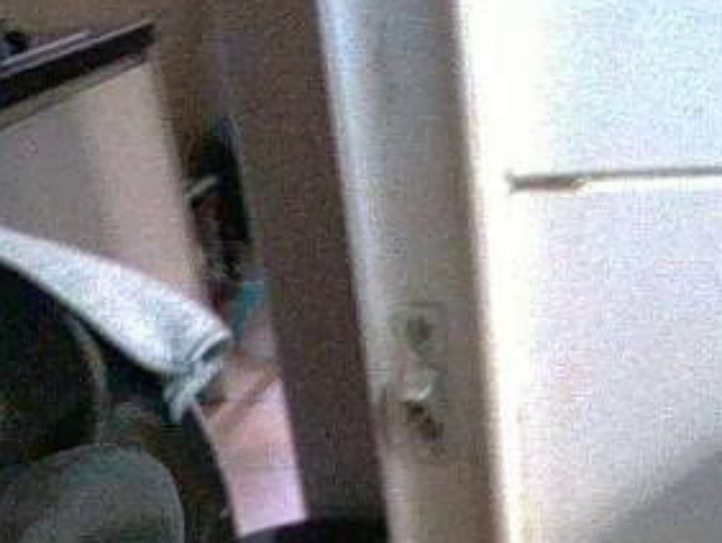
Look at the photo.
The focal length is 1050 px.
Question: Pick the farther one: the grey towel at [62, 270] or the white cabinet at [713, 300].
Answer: the white cabinet

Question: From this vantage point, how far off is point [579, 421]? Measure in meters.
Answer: 0.352 m

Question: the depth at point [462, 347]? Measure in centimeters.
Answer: 33.3 cm

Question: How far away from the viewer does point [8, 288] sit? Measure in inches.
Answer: 9.9 in

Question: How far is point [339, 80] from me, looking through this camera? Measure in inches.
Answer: 12.0 in

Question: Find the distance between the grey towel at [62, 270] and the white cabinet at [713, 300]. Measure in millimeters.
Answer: 197 mm

